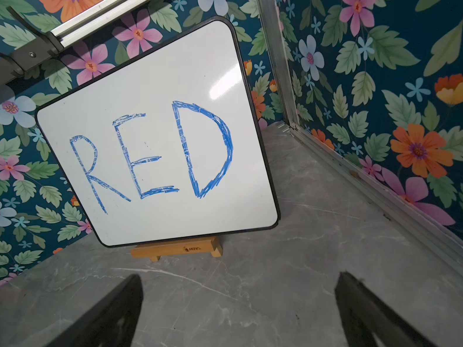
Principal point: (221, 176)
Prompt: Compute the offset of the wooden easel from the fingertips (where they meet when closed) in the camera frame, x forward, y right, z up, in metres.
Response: (0.259, -0.062, -0.072)

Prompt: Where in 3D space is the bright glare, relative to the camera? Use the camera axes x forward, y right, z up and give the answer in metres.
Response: (0.269, -0.002, 0.120)

